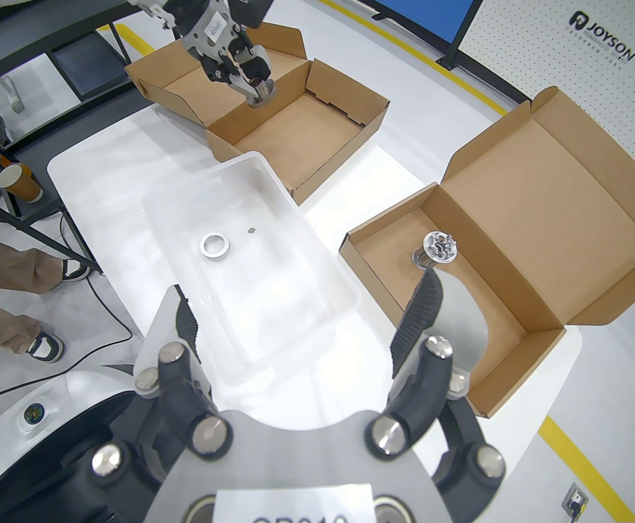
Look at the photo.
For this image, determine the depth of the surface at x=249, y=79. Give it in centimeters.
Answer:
37.8
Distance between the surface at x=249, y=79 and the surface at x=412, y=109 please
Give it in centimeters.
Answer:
131.2
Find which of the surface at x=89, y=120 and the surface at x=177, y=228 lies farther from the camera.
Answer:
surface at x=89, y=120
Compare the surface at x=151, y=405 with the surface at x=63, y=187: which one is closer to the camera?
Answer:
surface at x=151, y=405
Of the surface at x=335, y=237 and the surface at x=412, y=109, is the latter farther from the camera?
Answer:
yes
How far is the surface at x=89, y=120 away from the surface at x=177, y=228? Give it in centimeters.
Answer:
73.9
